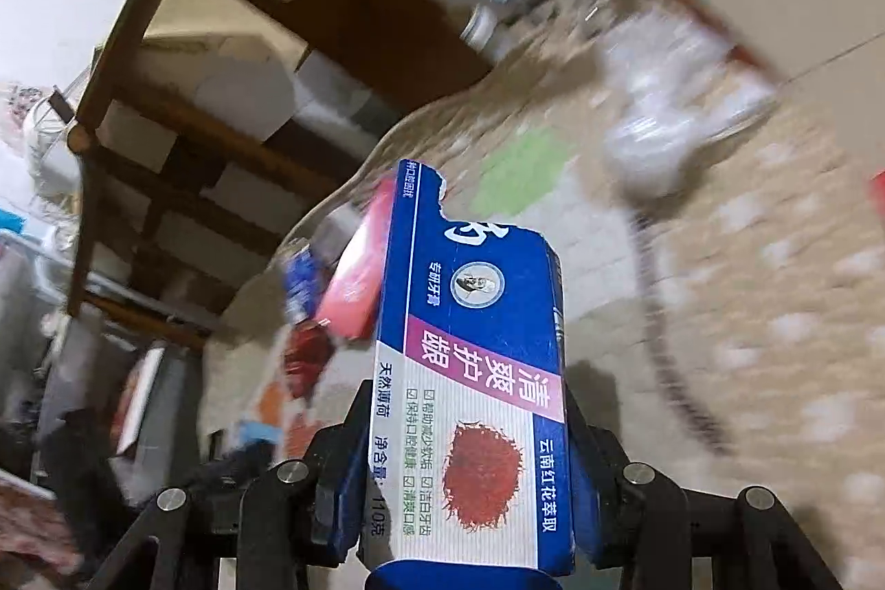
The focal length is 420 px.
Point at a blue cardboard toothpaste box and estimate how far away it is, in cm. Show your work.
Position in the image: (470, 399)
Opposite edges: (374, 371), (562, 365)
Span in the image = sqrt((562 - 374)^2 + (371 - 365)^2) = 188 px
Actual span: about 4.8 cm
Depth = focal length * actual span / span in the image = 420 * 4.8 / 188 = 10.7 cm
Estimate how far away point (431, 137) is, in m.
0.352
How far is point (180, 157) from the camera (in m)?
0.376
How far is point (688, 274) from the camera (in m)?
0.154
